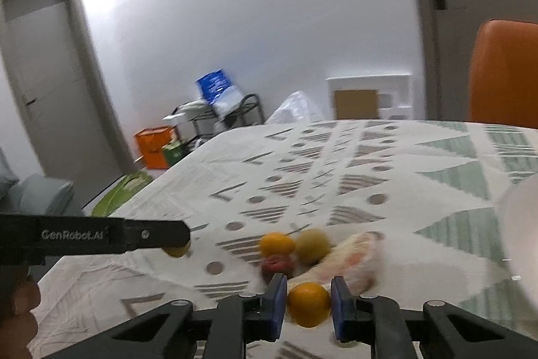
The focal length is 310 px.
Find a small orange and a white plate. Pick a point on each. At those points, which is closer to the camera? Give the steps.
Small orange: at (308, 304), depth ~ 11.9 cm
White plate: at (529, 215), depth ~ 20.1 cm
Compare the depths: 11.9 < 20.1
Closer to the camera: small orange
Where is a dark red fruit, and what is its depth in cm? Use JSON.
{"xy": [278, 264], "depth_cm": 22.7}
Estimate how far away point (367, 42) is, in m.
1.452
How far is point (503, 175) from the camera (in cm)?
28.0
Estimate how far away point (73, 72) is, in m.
1.874
